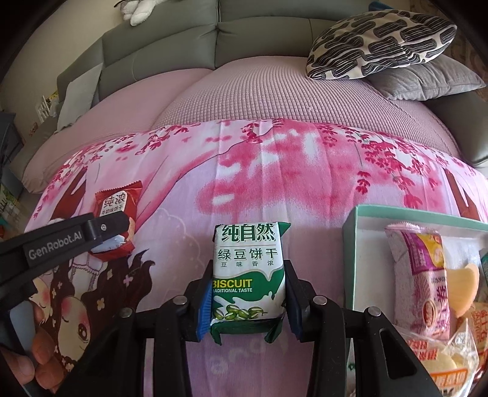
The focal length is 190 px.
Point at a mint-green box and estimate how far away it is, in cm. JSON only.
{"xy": [351, 244], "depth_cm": 10.8}
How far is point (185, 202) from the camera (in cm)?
16.9
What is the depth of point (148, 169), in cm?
20.3
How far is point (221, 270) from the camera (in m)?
0.10
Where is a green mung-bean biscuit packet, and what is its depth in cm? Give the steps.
Position in the image: (249, 269)
Edge pixels: (212, 281), (286, 285)
Size in the image = √((286 − 212)² + (285 − 281)²) = 74 px
Physical size ≈ 3.9 cm
Depth = focal length × physical size / size in the image = 190 × 3.9 / 74 = 10.0 cm
